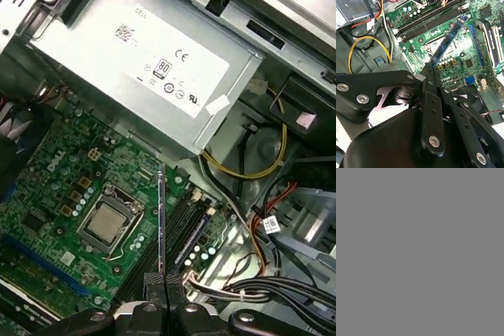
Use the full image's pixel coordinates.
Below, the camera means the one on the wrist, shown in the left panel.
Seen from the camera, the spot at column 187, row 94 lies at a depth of 20.7 cm.
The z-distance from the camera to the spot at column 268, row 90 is 28.8 cm.
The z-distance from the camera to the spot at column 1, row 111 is 19.5 cm.
